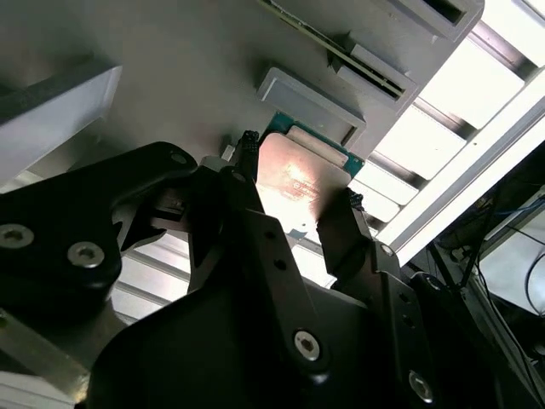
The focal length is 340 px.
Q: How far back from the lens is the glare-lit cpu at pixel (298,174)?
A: 14.4cm
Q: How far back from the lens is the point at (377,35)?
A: 16.1cm
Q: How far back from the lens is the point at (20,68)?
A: 17.8cm
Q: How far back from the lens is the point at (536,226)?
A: 108.4cm
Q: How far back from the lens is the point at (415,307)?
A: 9.0cm
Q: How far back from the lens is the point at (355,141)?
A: 17.9cm
